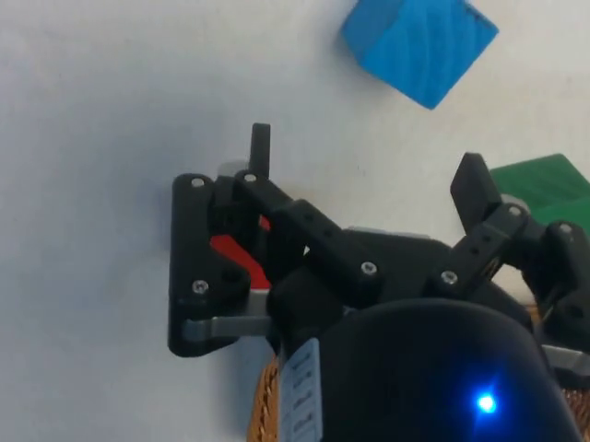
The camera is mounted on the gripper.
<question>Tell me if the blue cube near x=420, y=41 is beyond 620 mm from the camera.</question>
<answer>no</answer>
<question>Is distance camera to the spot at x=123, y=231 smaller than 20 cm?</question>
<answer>no</answer>
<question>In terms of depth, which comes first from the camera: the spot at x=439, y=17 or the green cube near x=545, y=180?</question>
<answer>spot at x=439, y=17</answer>
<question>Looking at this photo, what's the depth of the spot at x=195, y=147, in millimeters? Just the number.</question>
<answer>341</answer>
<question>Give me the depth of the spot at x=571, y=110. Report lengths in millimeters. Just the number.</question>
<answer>354</answer>
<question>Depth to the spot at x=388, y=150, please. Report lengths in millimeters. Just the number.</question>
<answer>357</answer>
